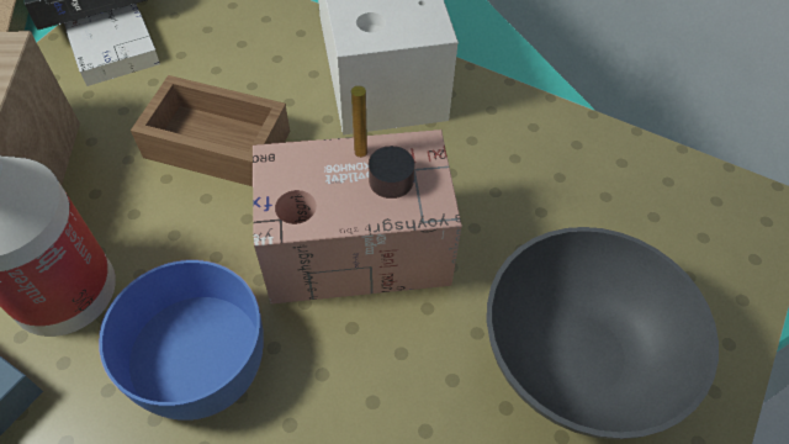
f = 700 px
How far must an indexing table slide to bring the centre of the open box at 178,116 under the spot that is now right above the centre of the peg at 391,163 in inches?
5.9

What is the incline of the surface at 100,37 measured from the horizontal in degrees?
0

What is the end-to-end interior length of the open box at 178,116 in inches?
3.0

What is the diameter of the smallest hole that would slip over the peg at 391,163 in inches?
1.0

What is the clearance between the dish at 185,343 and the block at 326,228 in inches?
0.4

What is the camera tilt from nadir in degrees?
34

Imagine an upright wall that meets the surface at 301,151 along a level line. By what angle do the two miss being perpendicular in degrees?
0

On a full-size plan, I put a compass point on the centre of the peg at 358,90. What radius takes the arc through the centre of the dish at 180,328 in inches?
5.5

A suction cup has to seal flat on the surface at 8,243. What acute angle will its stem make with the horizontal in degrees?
36

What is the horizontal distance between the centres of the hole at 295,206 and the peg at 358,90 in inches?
2.1

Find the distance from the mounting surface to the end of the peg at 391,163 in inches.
0.6

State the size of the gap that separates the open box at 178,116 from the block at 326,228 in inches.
0.8

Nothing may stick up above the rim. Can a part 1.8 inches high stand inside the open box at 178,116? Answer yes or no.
No.

